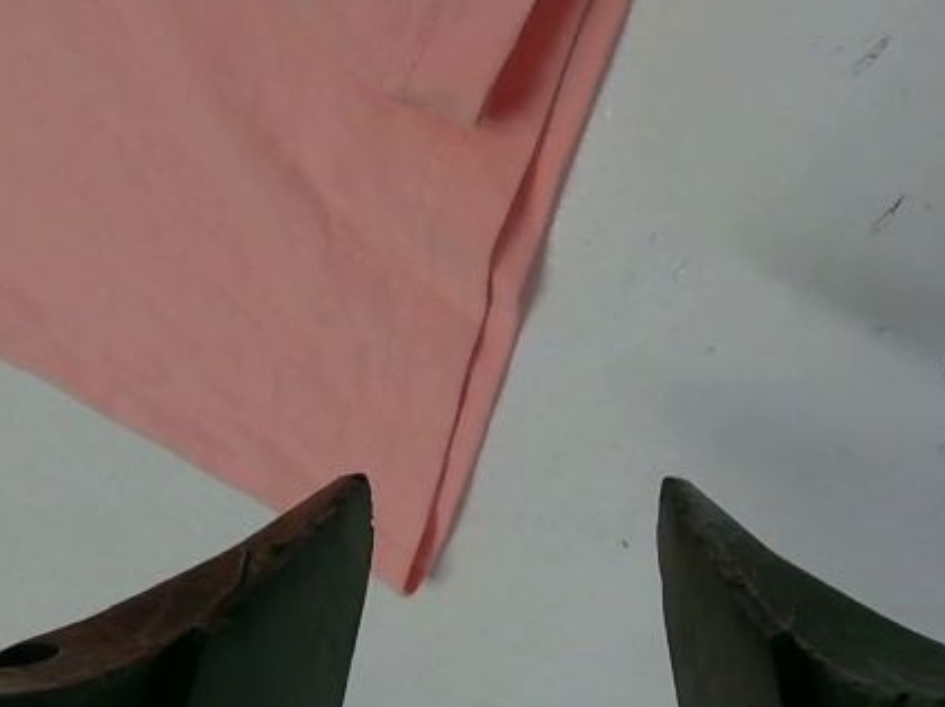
Prompt: Does the pink cloth at (205,136) appear on the left or right relative to the tool tip?
Response: Left.

Prompt: Would moving the gripper 3 inches in its pointing direction leave it still before the pink cloth at (205,136)? Return a boolean.
Response: True

